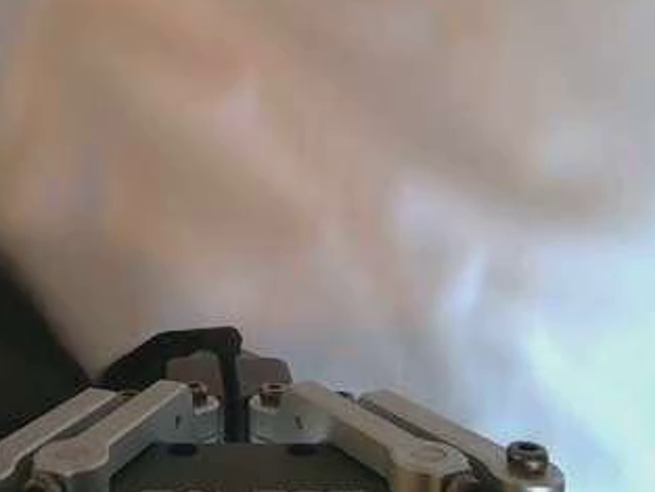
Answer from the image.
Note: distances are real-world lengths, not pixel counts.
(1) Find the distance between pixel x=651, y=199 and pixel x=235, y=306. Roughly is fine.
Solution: Roughly 0.12 metres in a straight line.
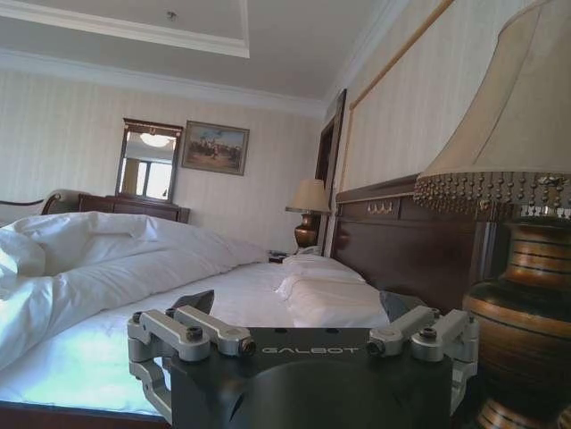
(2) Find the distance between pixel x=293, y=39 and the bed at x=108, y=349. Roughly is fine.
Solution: Roughly 2.95 metres in a straight line.
